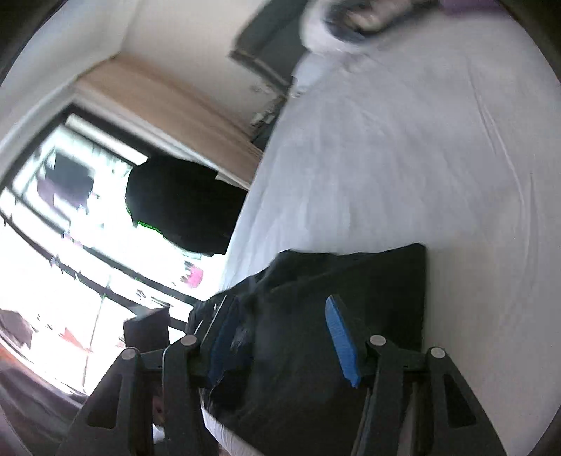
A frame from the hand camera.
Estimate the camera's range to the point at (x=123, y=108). 46.3 in.
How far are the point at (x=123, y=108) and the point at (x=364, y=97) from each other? 71.5 in.
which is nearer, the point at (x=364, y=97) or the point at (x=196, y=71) The point at (x=364, y=97).
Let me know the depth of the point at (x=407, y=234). 8.1 in.
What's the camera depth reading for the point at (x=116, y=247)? 76.9 in.
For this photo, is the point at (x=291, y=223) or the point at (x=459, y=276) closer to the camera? The point at (x=459, y=276).
